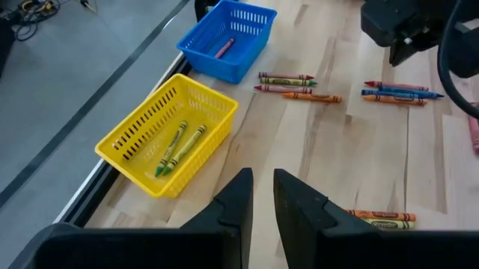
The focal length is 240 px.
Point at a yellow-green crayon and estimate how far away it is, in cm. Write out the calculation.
Location: (174, 163)
Edges: (163, 174), (205, 126)
Size in the image = √((205 − 163)² + (174 − 126)²) = 64 px
True size ≈ 8.9 cm
Distance from the camera = focal length × true size ÷ size in the image = 240 × 8.9 ÷ 64 = 33.4 cm
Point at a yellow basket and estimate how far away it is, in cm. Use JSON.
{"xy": [183, 101], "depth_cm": 37.3}
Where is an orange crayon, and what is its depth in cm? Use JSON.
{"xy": [375, 98], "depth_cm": 37.0}
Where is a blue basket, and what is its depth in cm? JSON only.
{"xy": [240, 21], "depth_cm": 46.1}
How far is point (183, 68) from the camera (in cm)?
41.4
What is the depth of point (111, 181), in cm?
32.2
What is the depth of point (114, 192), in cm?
31.9
